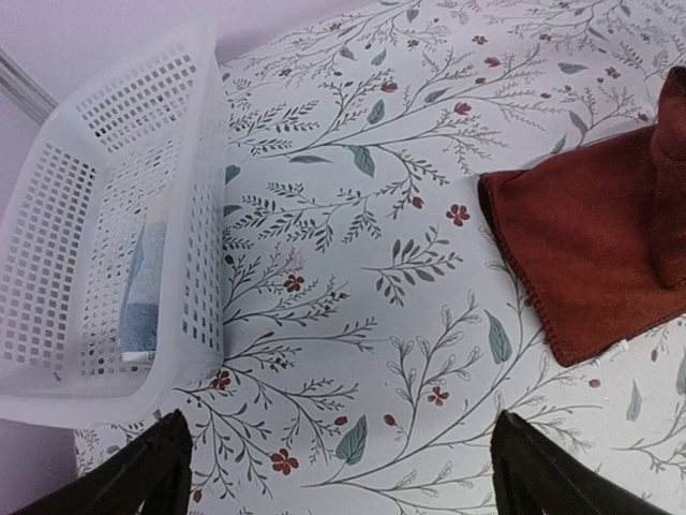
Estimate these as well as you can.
1. If you stood where the camera is, facing the same way, which way, left or right, would you turn your head to look straight at the dark red towel located at (590, 224)?
right
2. If I flick the dark red towel located at (590, 224) sideways toward whichever left-or-right border of the image is farthest, does it go left or right?
left
